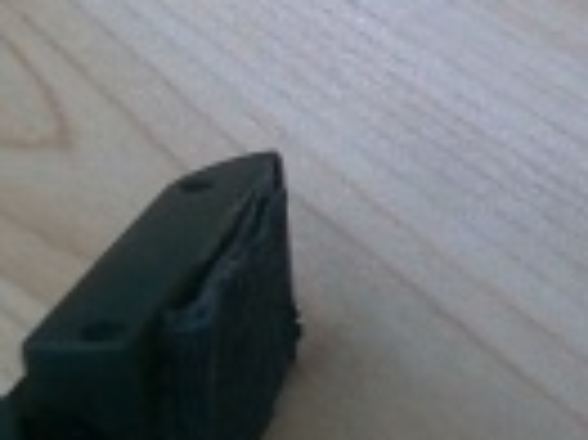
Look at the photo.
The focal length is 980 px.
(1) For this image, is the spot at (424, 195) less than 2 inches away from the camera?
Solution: no
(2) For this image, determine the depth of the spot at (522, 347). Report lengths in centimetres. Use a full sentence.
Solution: Seen from the camera, the spot at (522, 347) lies at a depth of 10.8 centimetres.
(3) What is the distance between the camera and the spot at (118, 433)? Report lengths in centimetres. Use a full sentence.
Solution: In this image, the depth of the spot at (118, 433) is roughly 6.7 centimetres.
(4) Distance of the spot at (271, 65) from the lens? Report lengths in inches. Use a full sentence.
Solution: The spot at (271, 65) has a depth from the camera of 5.2 inches.
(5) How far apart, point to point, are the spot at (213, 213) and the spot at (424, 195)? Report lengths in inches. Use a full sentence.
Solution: The segment joining the spot at (213, 213) and the spot at (424, 195) has a length of 1.6 inches.
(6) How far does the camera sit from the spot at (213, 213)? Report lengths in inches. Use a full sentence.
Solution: The spot at (213, 213) has a depth from the camera of 3.3 inches.
